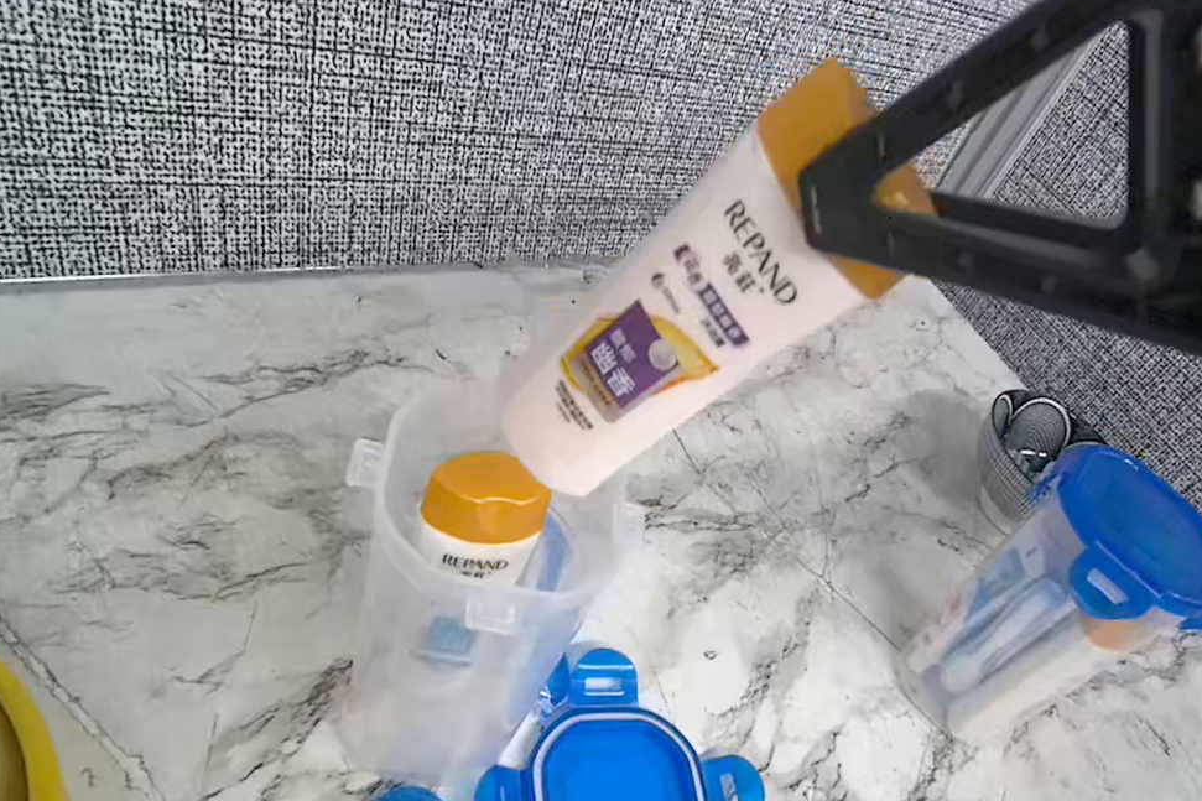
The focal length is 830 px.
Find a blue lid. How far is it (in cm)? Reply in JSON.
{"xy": [1151, 558], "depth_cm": 35.1}
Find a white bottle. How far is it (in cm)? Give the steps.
Location: (483, 502)
Opposite edges: (421, 500), (542, 529)
Size in the image = sqrt((542 - 421)**2 + (529 - 500)**2) = 124 px
Actual size ~ 3.6 cm
Depth = focal length * actual size / size in the image = 830 * 3.6 / 124 = 24.1 cm
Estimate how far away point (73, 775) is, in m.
0.281
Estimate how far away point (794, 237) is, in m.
0.164
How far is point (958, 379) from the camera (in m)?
0.676
